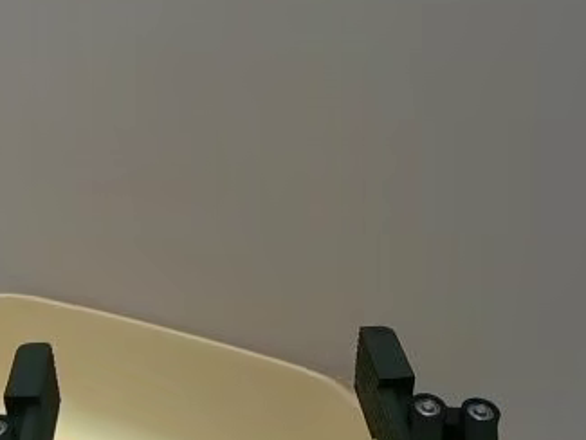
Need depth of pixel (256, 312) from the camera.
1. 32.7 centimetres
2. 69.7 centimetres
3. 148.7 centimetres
1. 32.7 centimetres
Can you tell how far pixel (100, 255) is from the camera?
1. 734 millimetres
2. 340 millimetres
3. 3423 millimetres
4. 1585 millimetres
2. 340 millimetres
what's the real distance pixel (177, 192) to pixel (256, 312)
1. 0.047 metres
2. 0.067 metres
2. 0.067 metres
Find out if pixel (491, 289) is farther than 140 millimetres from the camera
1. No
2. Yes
2. Yes
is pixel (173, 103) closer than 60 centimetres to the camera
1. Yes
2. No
1. Yes
